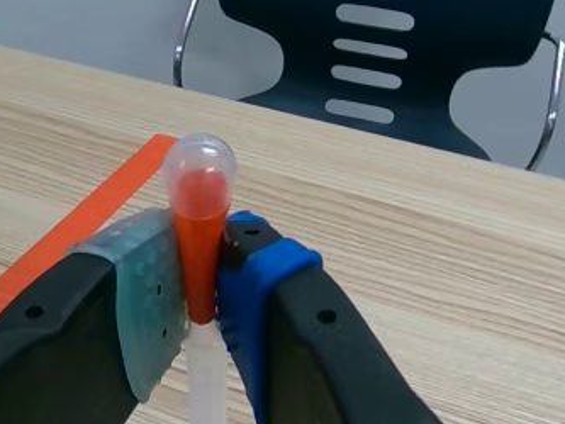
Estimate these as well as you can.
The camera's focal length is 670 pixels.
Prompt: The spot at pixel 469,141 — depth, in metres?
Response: That's 0.993 metres.

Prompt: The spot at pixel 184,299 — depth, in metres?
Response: That's 0.121 metres.

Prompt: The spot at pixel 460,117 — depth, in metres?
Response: That's 1.417 metres.

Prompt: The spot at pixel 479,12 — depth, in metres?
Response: That's 0.883 metres.

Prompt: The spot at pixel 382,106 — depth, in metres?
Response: That's 1.043 metres.

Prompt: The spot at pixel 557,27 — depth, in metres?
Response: That's 1.355 metres.

